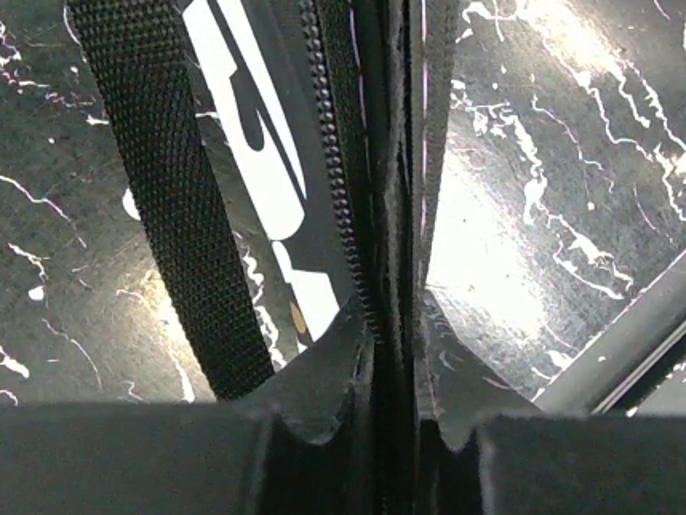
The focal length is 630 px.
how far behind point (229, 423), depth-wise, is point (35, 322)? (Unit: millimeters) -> The range offset of point (35, 322) beyond point (229, 423) is 236 mm.
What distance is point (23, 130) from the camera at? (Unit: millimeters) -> Looking through the camera, point (23, 130) is about 258 mm away.
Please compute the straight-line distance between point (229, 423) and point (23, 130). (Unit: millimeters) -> A string stretched from point (229, 423) to point (23, 130) would measure 259 mm.
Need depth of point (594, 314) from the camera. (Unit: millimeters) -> The distance from the camera to point (594, 314) is 298 mm.
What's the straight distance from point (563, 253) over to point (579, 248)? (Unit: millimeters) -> Taking depth into account, point (563, 253) and point (579, 248) are 8 mm apart.
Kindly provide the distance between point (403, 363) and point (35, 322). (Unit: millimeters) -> The 3D distance between point (403, 363) and point (35, 322) comes to 219 mm.
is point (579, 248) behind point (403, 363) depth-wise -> Yes.
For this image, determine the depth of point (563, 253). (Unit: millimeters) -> Judging by eye, point (563, 253) is 290 mm from the camera.
